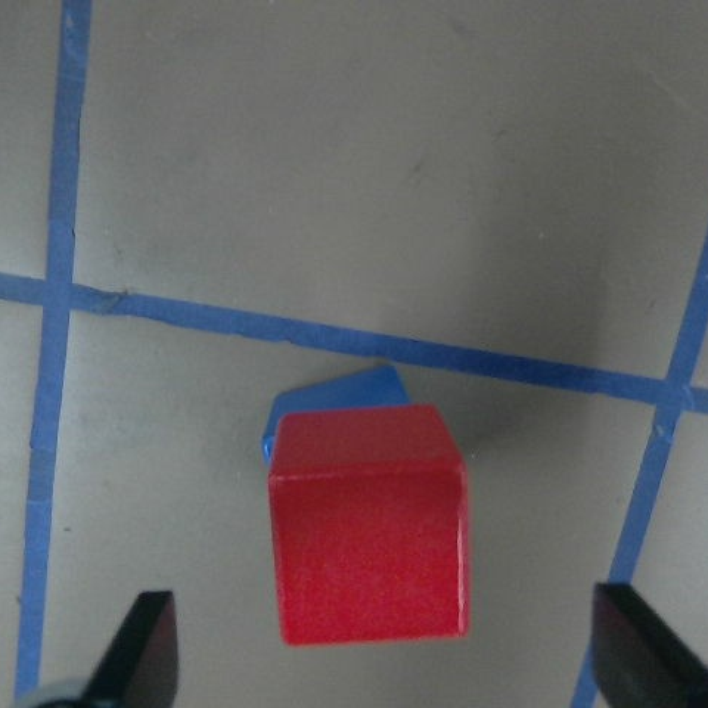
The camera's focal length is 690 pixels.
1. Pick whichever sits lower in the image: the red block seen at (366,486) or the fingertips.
the fingertips
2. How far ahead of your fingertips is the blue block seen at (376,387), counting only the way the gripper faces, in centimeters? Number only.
8.2
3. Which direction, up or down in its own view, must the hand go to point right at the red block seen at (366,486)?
up
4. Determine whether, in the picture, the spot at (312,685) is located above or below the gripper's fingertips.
below
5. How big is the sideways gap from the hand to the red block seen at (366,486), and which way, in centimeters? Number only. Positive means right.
-0.3
